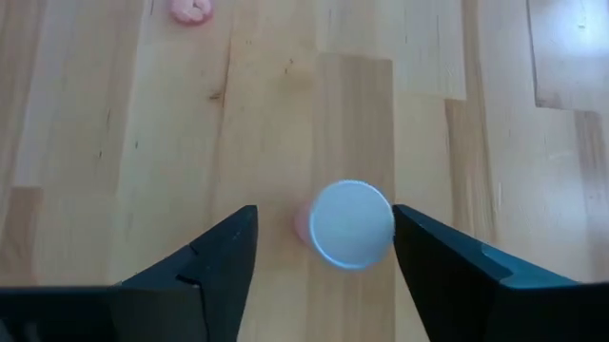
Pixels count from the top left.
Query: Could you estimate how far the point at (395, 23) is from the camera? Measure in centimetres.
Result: 17.7 cm.
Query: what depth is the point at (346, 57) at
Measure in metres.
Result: 0.170 m.
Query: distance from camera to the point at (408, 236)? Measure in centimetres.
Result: 9.5 cm.
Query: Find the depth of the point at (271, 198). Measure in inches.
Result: 6.0 in.
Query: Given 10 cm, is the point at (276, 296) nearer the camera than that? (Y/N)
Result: N.
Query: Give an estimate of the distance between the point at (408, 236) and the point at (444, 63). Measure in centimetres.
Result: 12.6 cm.
